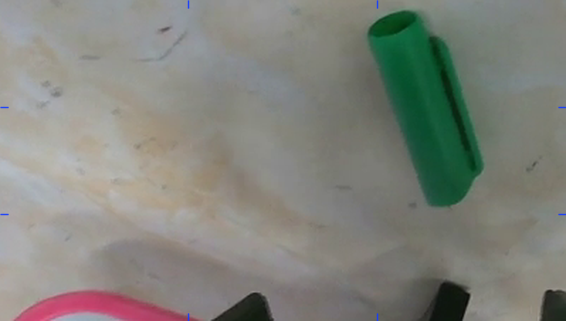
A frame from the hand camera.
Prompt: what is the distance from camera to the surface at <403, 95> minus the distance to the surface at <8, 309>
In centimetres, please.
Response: approximately -14.4 centimeters

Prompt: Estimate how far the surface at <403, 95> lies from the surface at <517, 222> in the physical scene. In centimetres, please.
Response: approximately 4.9 centimeters

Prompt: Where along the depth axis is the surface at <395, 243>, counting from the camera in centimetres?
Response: approximately 16.1 centimeters

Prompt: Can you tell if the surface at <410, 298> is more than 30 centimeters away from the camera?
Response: no

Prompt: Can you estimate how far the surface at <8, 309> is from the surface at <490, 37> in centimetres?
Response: approximately 22.4 centimeters

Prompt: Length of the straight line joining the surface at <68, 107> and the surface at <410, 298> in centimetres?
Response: approximately 10.4 centimeters

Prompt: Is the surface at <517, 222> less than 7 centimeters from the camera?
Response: no

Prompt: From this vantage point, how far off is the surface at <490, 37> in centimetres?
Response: approximately 11.5 centimeters

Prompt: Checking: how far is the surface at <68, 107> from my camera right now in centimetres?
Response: approximately 16.9 centimeters

